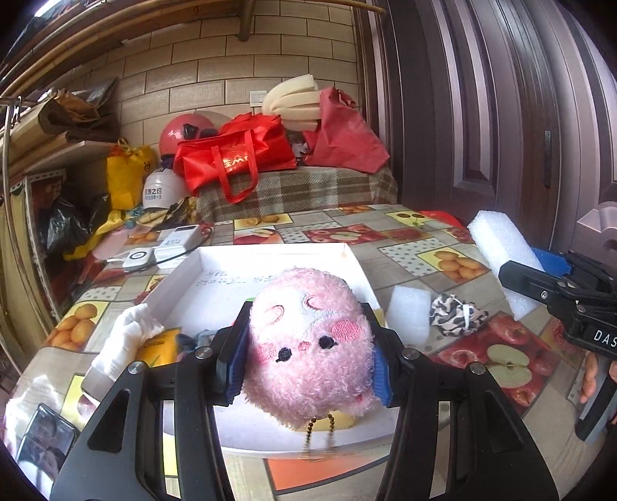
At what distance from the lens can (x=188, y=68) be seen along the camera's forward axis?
771 millimetres

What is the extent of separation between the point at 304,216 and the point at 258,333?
59.4 cm

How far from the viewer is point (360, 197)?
0.818 m

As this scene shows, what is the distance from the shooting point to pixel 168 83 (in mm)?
771

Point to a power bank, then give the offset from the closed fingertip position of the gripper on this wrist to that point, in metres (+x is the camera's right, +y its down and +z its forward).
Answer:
(181, 239), offset (-0.243, -0.059, 0.289)

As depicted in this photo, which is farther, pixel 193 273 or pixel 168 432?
pixel 193 273

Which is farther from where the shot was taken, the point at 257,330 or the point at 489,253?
the point at 489,253

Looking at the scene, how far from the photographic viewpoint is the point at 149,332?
0.172m

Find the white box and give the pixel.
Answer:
(269, 251)

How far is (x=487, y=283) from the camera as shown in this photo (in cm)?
30.0

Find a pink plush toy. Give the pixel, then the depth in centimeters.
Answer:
(309, 343), 8.2 centimeters

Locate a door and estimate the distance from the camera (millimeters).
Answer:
(481, 115), 557 millimeters

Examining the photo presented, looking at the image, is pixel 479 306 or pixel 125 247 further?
pixel 125 247

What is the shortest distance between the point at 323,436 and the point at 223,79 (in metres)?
1.246

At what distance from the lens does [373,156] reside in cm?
76.2

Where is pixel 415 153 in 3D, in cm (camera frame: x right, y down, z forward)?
(44.6, -39.9, 82.3)

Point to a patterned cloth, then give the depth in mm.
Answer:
(455,314), 207 mm

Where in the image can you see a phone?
(46,438)

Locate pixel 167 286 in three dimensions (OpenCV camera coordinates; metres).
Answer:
(-0.181, 0.045, 0.273)

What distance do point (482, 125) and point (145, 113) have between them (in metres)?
1.418

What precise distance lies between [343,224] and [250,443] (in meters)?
0.538

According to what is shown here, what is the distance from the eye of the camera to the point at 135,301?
0.284 metres

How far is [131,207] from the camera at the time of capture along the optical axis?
730mm
